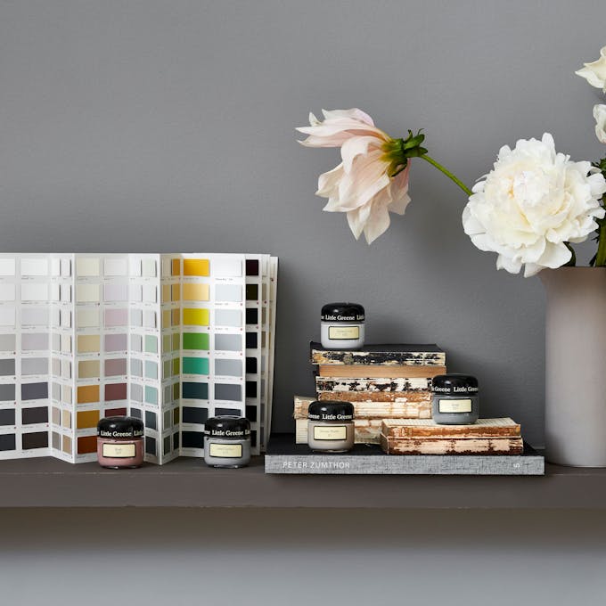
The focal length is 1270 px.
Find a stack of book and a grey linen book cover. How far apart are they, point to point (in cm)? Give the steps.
Stack of book: pixel (372, 385), depth: about 143.1 cm
Grey linen book cover: pixel (396, 463), depth: about 136.7 cm
Gap in the image plane: about 8.3 cm
Depth gap = 143.1 - 136.7 = 6.4 cm
Straight-line distance = sqrt(gap in the image plane^2 + depth gap^2) = sqrt(8.3^2 + 6.4^2) = 10.5 cm
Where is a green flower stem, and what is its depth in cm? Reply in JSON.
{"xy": [447, 174], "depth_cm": 143.1}
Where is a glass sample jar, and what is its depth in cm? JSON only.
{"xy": [331, 426], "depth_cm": 136.8}
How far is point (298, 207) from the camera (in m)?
1.558
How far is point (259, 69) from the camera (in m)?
1.554
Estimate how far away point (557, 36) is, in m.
1.550
